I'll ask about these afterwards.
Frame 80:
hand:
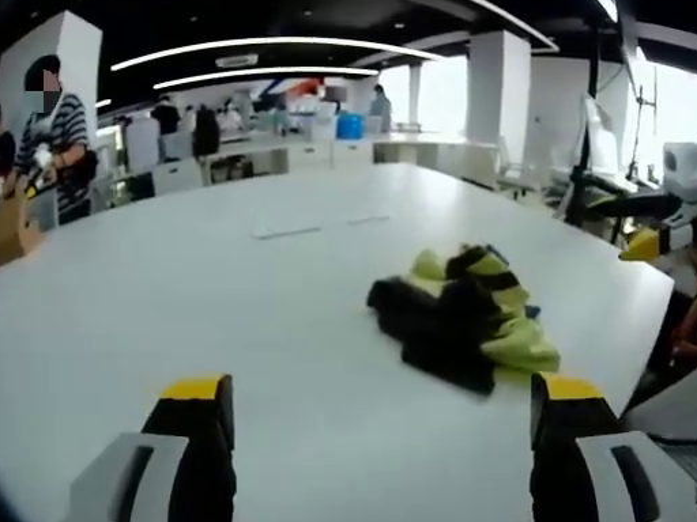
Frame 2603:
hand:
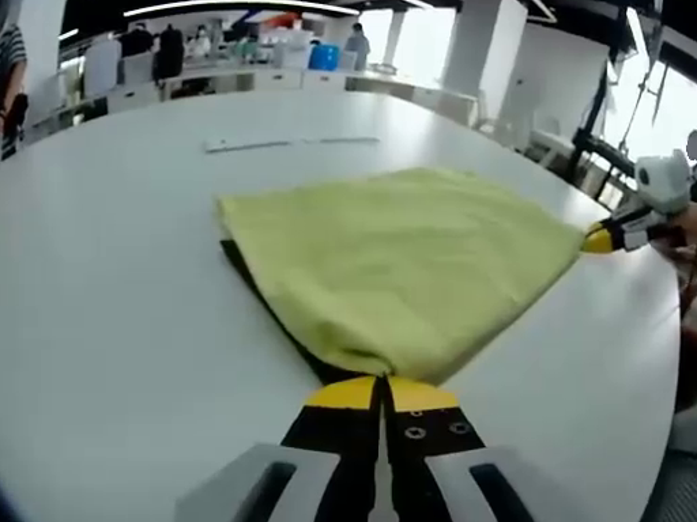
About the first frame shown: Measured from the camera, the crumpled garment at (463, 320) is 0.27 meters away.
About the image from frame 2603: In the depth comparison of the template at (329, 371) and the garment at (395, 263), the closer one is the template.
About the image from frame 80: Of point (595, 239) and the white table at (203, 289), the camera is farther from point (595, 239).
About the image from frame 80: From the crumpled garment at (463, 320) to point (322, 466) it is 0.19 meters.
